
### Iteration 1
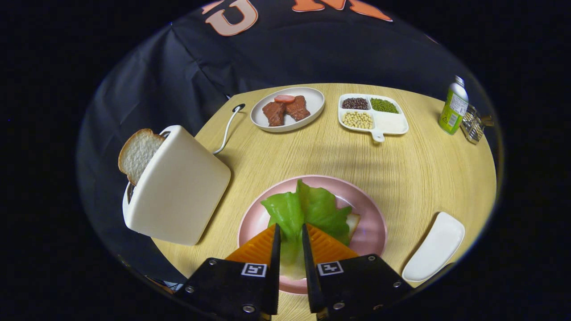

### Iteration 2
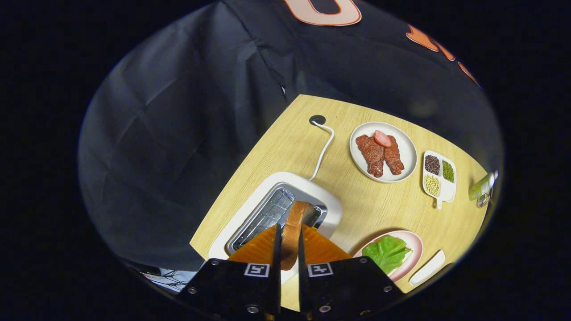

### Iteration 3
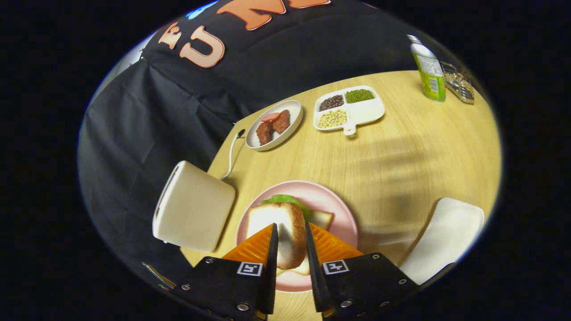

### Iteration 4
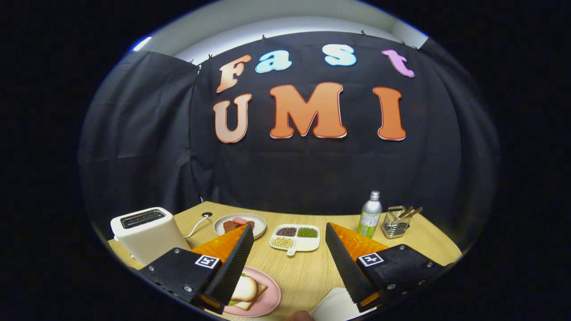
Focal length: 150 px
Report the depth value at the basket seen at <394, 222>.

About 35.7cm.

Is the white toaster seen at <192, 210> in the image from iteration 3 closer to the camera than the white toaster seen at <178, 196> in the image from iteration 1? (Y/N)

N.

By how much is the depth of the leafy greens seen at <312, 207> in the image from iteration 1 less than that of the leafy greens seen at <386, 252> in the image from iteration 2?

5.5cm.

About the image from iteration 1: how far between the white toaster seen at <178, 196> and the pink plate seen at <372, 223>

About 28.7cm.

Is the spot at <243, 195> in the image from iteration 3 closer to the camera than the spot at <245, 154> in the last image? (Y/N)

Y.

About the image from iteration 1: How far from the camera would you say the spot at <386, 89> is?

About 34.0cm.

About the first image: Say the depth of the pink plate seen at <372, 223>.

About 15.8cm.

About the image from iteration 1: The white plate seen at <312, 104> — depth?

About 36.5cm.

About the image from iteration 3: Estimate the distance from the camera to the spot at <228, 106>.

About 88.2cm.

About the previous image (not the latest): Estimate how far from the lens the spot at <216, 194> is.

About 29.6cm.

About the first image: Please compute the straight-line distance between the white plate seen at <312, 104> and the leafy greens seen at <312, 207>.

About 32.6cm.

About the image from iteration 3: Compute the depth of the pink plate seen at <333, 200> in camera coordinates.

About 17.6cm.

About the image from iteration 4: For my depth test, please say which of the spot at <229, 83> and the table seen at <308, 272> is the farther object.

The spot at <229, 83>.

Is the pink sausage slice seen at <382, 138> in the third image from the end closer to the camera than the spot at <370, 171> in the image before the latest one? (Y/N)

N.

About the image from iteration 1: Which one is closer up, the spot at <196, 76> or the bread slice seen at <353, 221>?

The bread slice seen at <353, 221>.

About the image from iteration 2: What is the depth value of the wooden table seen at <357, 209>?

About 30.6cm.

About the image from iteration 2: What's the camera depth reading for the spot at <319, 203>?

About 17.5cm.

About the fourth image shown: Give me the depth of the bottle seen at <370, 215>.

About 35.7cm.

